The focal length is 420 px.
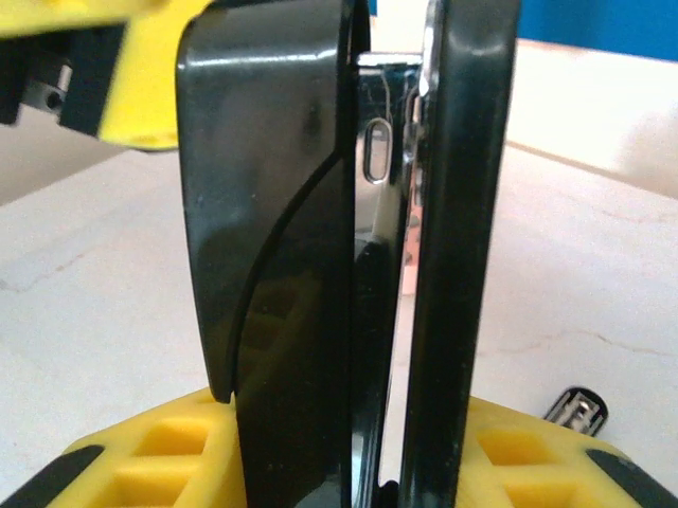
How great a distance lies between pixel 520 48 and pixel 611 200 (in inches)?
8.22

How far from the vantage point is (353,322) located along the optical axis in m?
0.064

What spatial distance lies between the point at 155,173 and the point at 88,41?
0.500 metres

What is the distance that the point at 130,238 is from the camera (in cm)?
48.0

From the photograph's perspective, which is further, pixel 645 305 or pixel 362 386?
pixel 645 305

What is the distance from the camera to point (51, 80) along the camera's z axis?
0.454 feet

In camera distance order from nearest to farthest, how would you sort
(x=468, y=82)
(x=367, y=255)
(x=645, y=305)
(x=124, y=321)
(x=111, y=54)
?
1. (x=468, y=82)
2. (x=367, y=255)
3. (x=111, y=54)
4. (x=645, y=305)
5. (x=124, y=321)

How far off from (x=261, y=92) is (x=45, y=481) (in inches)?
2.31

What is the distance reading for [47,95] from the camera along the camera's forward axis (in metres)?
0.137

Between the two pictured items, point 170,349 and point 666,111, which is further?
point 666,111

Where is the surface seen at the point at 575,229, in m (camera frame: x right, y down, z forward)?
(0.245, -0.026, 0.424)

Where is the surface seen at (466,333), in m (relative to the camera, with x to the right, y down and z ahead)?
(0.016, 0.010, 0.051)

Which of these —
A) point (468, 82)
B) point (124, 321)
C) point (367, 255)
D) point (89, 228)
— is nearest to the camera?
point (468, 82)

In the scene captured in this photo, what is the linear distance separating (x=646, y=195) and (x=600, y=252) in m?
0.120

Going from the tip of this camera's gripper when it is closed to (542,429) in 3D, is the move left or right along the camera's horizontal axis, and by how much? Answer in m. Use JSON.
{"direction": "right", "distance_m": 0.033}

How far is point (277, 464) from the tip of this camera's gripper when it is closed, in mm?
27

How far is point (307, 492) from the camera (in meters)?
0.071

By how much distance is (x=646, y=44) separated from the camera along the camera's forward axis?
408mm

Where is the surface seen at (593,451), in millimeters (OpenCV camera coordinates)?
(39, 30, 63)

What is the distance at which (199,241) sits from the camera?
6.0 cm

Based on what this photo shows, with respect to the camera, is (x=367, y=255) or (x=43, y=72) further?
(x=43, y=72)

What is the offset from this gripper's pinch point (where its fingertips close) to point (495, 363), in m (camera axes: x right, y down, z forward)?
(0.122, 0.052, 0.228)

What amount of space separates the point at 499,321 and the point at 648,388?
0.361ft

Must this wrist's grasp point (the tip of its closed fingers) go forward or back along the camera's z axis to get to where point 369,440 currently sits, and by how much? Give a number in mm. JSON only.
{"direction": "back", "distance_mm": 22}

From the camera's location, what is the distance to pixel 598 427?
0.258 meters

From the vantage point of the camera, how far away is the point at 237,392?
0.067 meters

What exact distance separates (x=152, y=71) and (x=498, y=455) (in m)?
0.128
